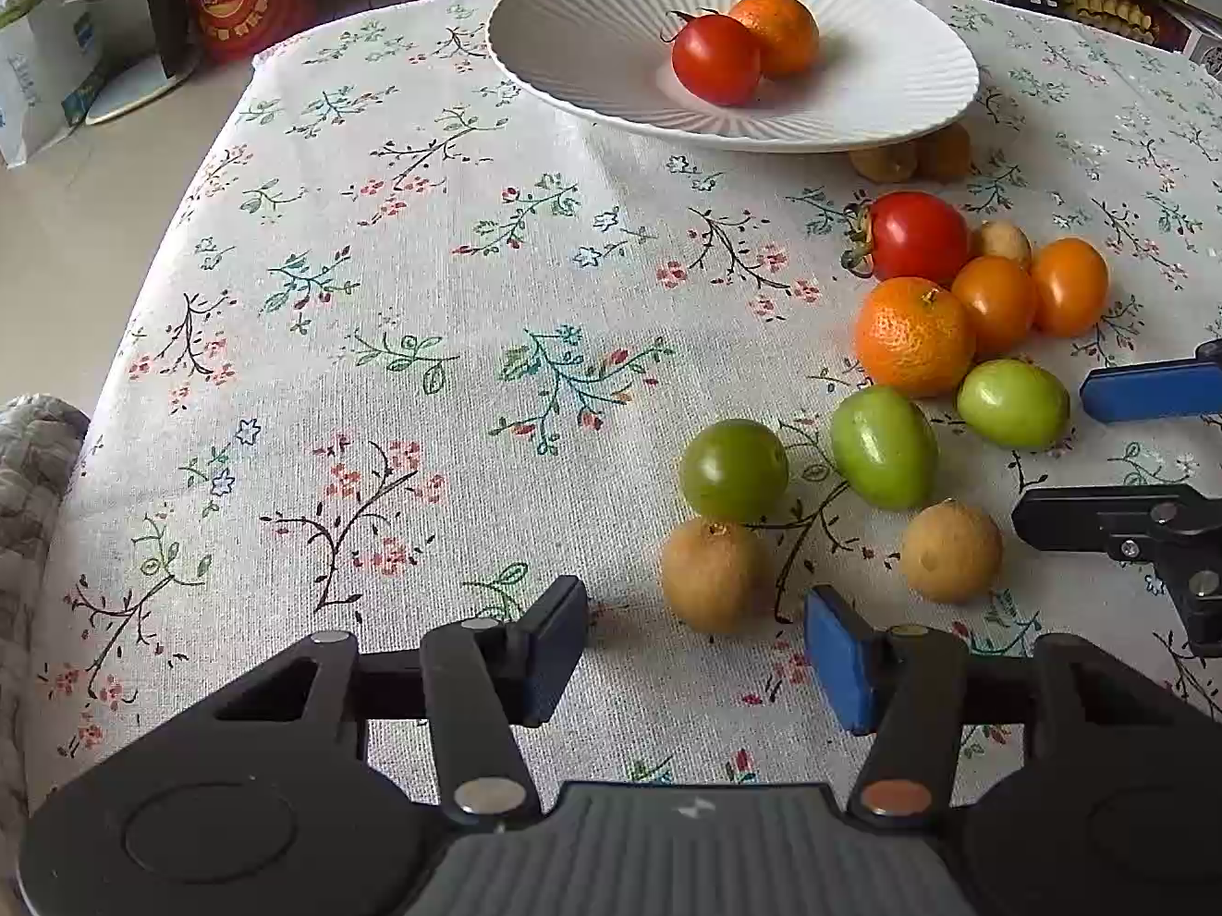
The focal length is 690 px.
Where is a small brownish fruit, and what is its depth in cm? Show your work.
Position in the image: (713, 566)
Opposite edges: (695, 628), (723, 522)
Apparent size = √((723 − 695)² + (628 − 522)²) = 110 px
Actual size ≈ 2.5 cm
Depth = focal length × actual size / apparent size = 690 × 2.5 / 110 = 15.7 cm
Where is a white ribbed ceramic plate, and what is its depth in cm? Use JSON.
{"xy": [579, 28], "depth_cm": 26.8}
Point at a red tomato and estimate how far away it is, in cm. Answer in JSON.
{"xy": [717, 57], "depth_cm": 24.5}
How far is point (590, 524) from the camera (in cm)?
17.4
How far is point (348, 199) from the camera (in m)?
0.24
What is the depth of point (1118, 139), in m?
0.32
